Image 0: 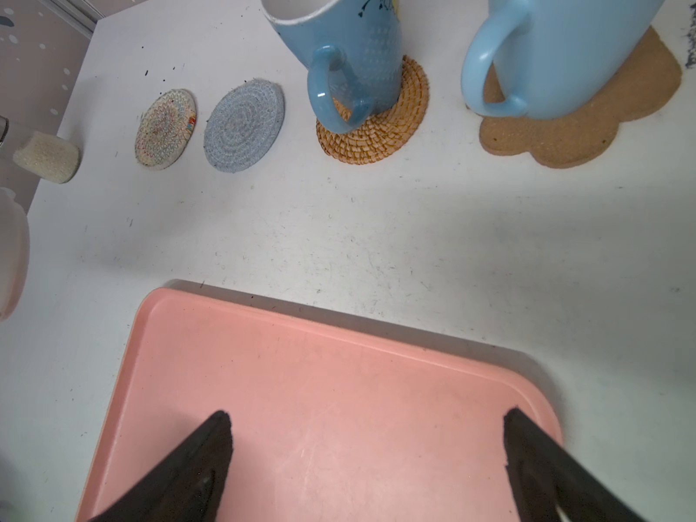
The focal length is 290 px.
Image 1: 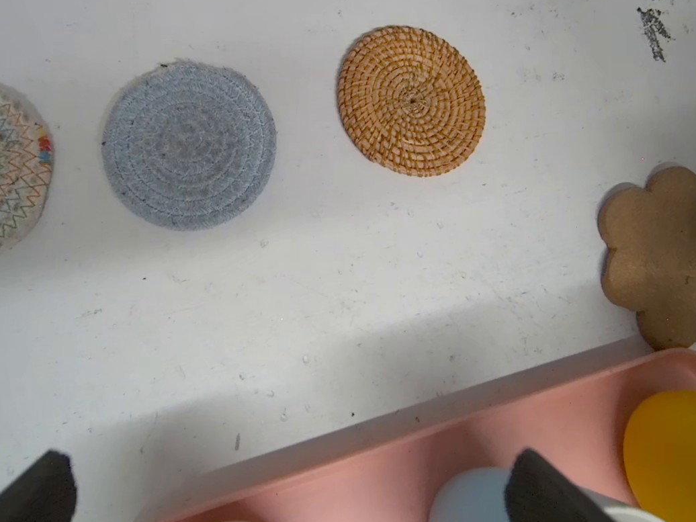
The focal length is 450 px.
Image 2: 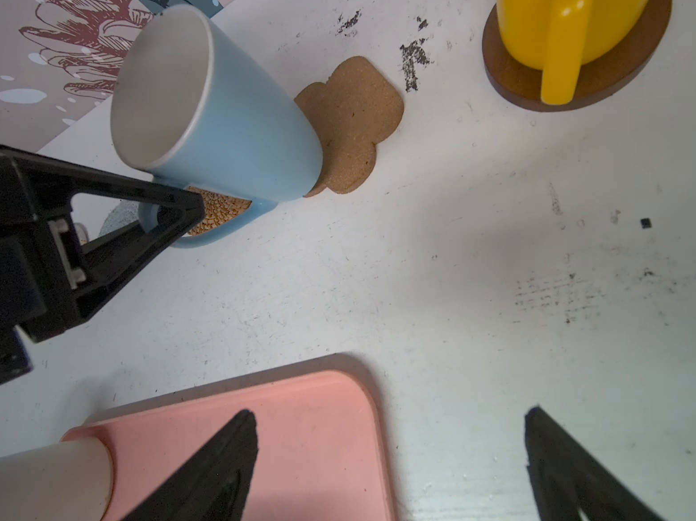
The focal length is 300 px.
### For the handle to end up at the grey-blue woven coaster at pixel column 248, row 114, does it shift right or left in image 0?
left

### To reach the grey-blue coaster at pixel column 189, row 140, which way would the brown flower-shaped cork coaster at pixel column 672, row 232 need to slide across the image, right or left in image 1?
left

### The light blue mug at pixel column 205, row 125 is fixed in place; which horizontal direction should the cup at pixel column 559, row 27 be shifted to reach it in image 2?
left

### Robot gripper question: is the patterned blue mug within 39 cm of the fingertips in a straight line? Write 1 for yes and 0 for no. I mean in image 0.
1

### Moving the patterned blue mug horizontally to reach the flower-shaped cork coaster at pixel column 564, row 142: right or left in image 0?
right

